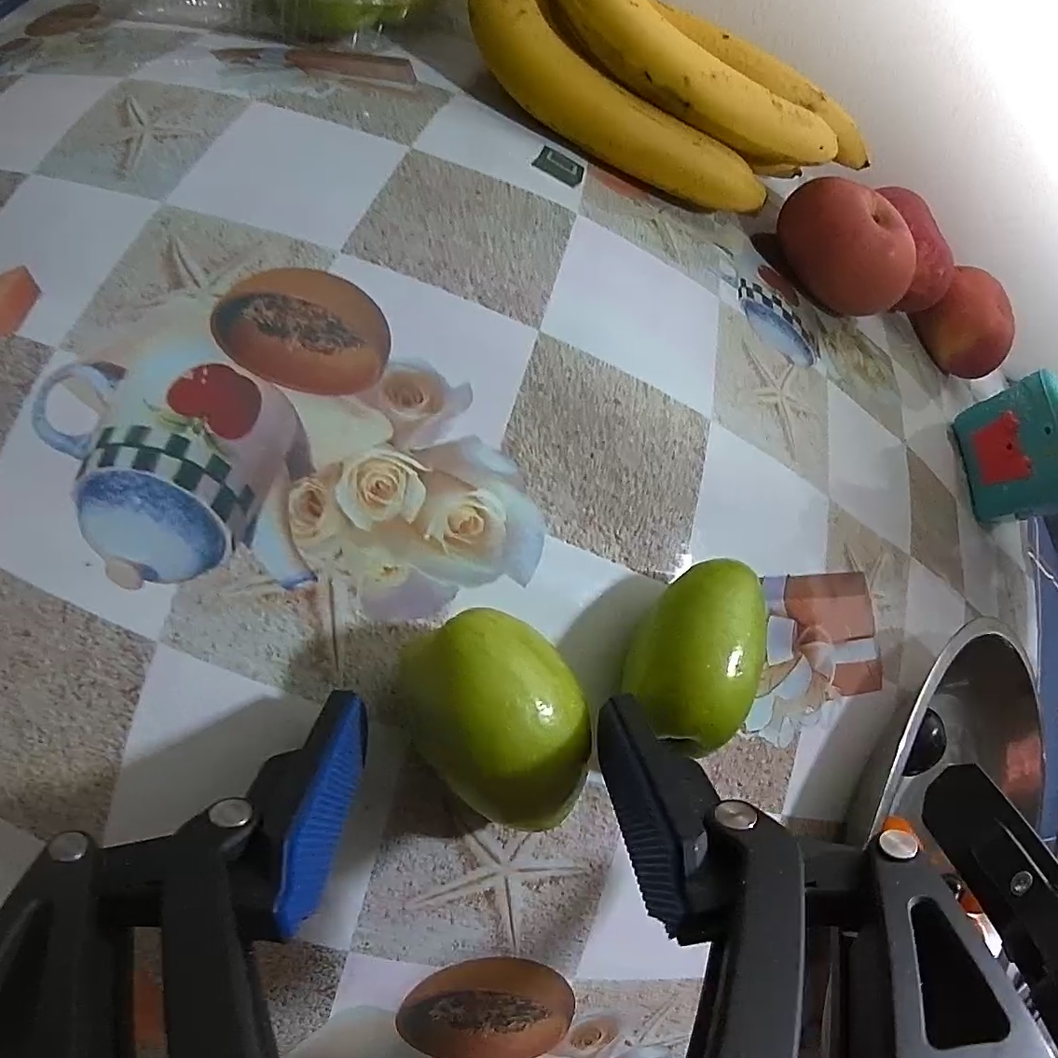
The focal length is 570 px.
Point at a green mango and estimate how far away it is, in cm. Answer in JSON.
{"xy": [495, 706], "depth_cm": 10.6}
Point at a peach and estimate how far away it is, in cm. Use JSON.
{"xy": [842, 235], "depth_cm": 18.9}
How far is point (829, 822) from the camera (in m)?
0.17
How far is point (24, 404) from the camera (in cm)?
11.7
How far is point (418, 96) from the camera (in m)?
0.18
